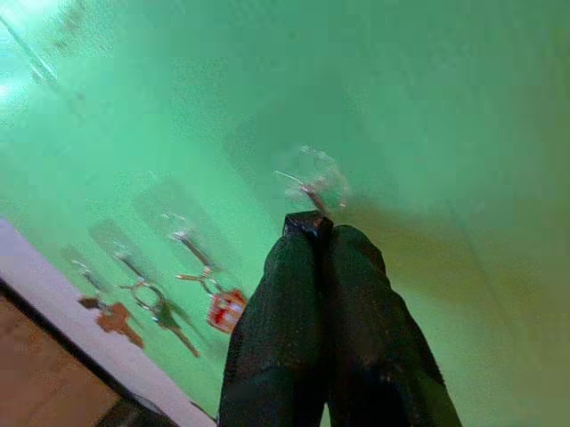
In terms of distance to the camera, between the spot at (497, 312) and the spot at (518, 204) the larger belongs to the spot at (497, 312).
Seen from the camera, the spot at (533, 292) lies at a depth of 97 mm.
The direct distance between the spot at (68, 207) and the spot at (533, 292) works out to 259 mm.
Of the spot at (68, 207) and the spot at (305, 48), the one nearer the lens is the spot at (305, 48).
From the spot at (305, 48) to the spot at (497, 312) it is 93 mm.
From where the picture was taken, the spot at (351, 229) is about 97 mm away.
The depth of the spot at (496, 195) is 85 mm.
